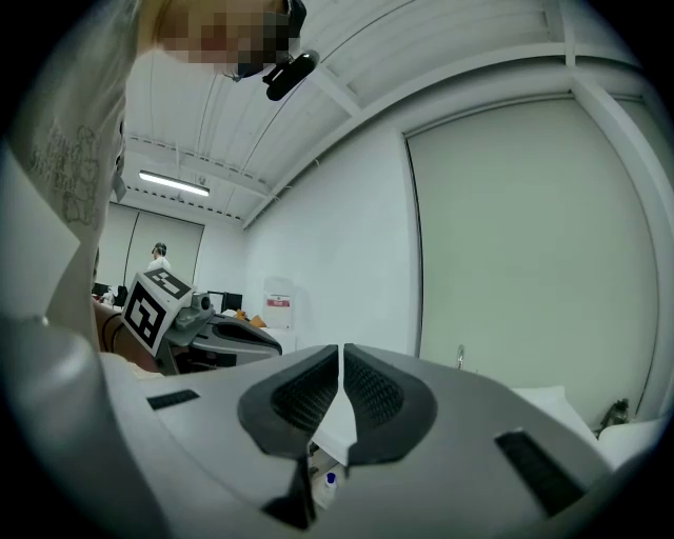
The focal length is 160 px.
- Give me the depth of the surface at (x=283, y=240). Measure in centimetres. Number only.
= 190.4
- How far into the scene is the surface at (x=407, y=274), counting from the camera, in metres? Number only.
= 0.776
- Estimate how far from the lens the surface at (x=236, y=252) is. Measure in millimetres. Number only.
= 3535
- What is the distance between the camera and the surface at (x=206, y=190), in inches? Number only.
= 73.2
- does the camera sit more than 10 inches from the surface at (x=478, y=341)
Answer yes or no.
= yes
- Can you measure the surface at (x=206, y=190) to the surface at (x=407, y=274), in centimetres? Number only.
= 284.6
